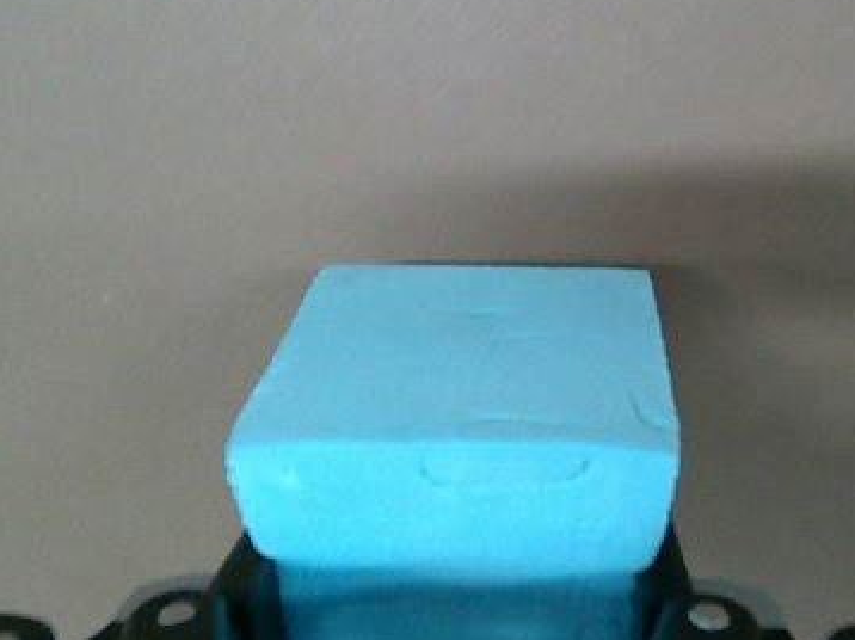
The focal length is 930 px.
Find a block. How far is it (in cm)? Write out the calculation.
Pixel: (450, 421)
Edge pixels: (237, 423), (677, 423)
Size in the image = 677 − 237 = 440 px
True size ≈ 5.8 cm
Depth = focal length × true size / size in the image = 930 × 5.8 / 440 = 12.3 cm
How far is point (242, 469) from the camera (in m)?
0.118
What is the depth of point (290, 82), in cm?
17.3
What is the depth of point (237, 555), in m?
0.133
